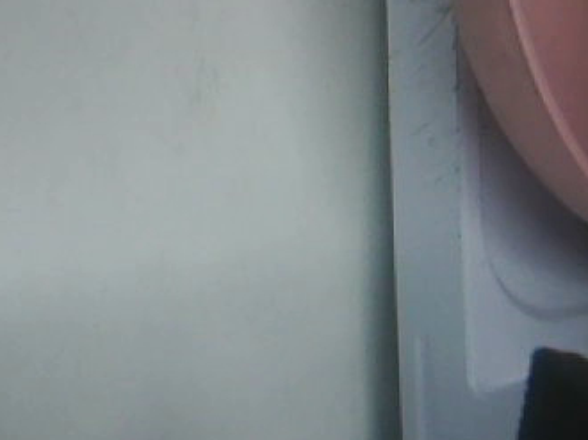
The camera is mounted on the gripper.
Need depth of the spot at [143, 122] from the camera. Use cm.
23.1 cm

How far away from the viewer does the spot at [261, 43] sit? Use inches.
9.9 in

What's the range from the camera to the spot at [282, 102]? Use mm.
257 mm

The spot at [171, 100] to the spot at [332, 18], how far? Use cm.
6.2 cm

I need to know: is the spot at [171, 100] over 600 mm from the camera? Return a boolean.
False

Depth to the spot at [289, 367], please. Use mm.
260 mm

